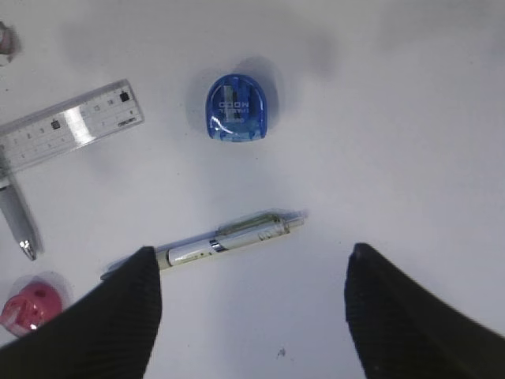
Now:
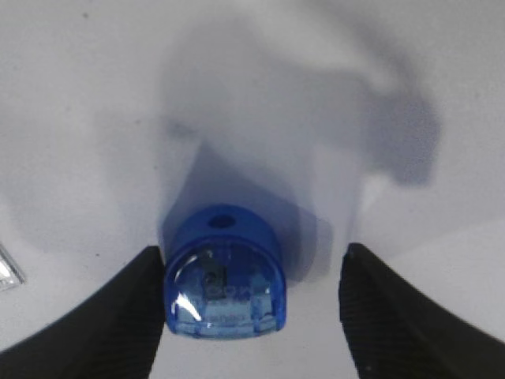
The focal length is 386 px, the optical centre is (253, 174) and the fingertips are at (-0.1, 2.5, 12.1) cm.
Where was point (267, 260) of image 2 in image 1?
[256, 92]
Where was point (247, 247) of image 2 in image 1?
[246, 82]
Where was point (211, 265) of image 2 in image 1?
[228, 90]
